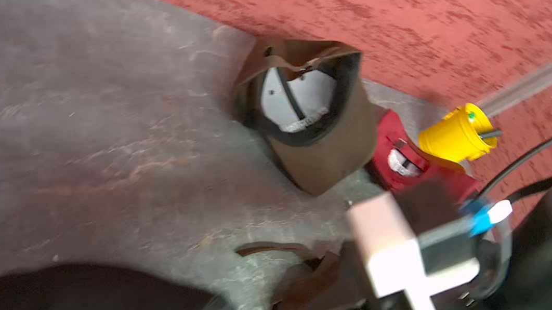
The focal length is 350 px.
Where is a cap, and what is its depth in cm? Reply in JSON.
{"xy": [303, 102], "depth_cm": 60.1}
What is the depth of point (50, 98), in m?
0.389
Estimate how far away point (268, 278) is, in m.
0.451
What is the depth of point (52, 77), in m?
0.401
